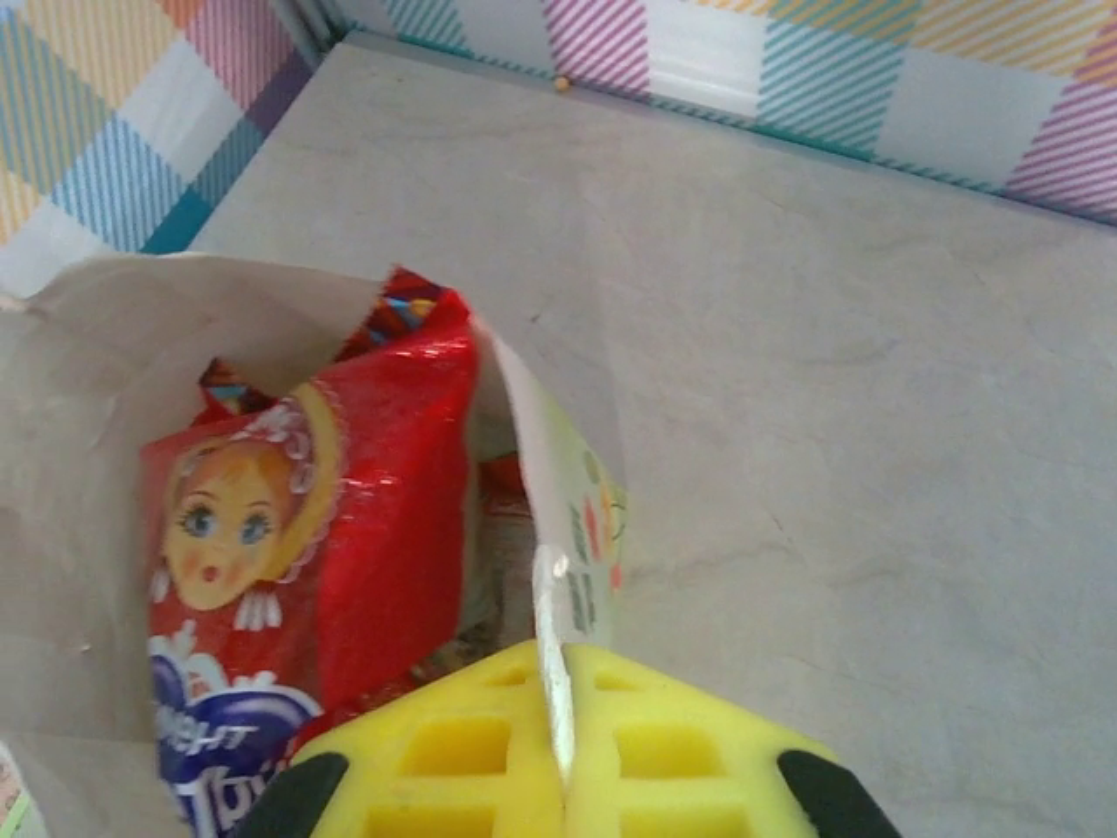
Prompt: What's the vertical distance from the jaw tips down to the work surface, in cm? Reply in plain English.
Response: To bring its tips level with the work surface, the hand must descend 31.7 cm.

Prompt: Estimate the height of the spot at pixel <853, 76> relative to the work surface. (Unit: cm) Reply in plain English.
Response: The spot at pixel <853, 76> is 5.1 cm above the work surface.

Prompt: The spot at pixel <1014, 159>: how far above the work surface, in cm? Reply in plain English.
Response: Relative to the work surface, the height of the spot at pixel <1014, 159> is 1.6 cm.

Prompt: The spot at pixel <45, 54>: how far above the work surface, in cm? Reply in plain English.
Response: Measured up from the work surface, the spot at pixel <45, 54> is at 13.3 cm.

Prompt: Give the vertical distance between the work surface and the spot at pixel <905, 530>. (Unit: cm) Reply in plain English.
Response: The spot at pixel <905, 530> is 0.0 cm above the work surface.

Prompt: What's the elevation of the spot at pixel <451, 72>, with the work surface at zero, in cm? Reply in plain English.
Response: Relative to the work surface, the height of the spot at pixel <451, 72> is 0.0 cm.

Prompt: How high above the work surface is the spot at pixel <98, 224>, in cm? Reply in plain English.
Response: Measured up from the work surface, the spot at pixel <98, 224> is at 2.9 cm.

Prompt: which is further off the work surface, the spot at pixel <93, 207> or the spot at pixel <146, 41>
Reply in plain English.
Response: The one that's higher is the spot at pixel <146, 41>.

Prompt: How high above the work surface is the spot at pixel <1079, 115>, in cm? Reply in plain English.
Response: The spot at pixel <1079, 115> is 5.7 cm above the work surface.

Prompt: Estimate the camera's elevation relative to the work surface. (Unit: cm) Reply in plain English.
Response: The camera is 41.5 cm above the work surface.

